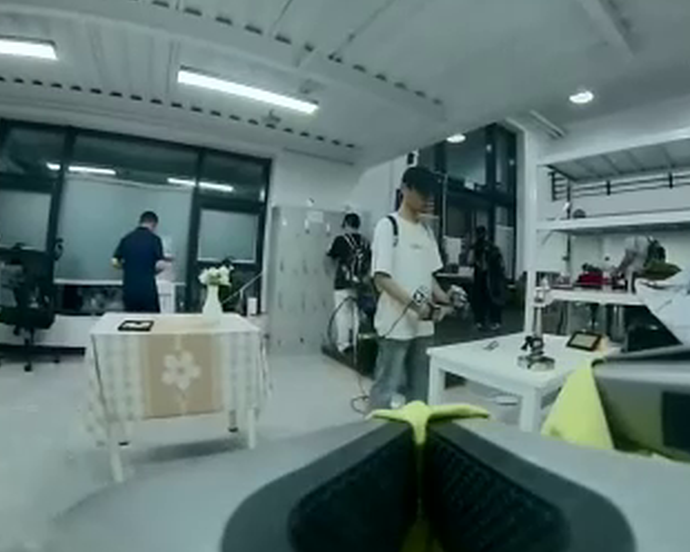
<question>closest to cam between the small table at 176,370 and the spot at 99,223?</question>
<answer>small table at 176,370</answer>
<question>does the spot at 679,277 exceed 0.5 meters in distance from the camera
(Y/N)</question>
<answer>Y</answer>
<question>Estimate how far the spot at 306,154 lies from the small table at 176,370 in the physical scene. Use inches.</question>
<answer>152</answer>
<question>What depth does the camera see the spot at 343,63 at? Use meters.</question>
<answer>2.65</answer>
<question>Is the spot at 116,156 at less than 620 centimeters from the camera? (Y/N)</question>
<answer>Y</answer>
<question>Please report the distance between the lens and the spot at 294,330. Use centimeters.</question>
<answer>425</answer>
